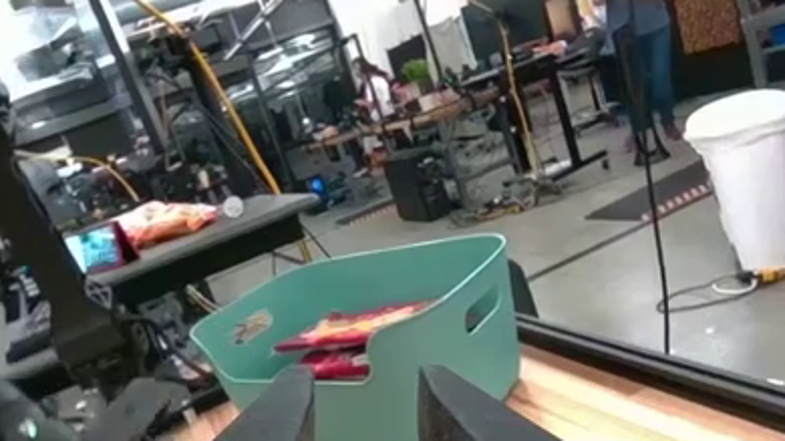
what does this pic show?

A robot gripper's view of an open container with packages in it, in a cluttered lab or workshop.

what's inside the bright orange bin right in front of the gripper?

The bin is green, with red packages inside.

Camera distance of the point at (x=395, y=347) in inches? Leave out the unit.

18.1

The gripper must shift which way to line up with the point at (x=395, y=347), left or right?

right

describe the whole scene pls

A gripper is in front of a green bin with handle cutouts, which holds red packages and sits on a light wood surface. Behind it is a busy workshop with cluttered desks, cables and a grey floor. A white bin stands on the right and people are visible in the background.

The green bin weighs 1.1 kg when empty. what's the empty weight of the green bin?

The green bin weighs 1.1 kg empty.

